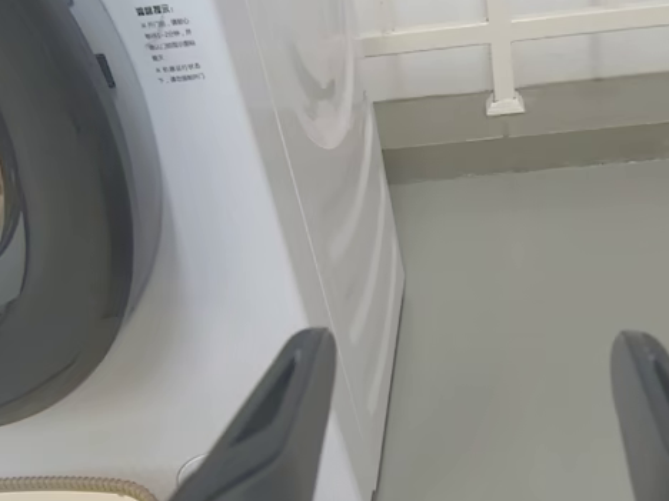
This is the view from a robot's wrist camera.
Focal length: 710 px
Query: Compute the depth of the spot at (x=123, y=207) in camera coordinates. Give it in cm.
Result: 43.0 centimetres.
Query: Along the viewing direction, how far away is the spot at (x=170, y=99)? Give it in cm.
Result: 43.6 centimetres.
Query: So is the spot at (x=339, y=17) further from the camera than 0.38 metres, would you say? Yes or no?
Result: Yes.
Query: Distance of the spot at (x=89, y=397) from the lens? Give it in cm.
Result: 58.3 centimetres.
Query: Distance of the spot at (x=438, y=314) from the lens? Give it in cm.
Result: 86.5 centimetres.
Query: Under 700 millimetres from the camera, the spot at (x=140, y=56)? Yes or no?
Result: Yes.
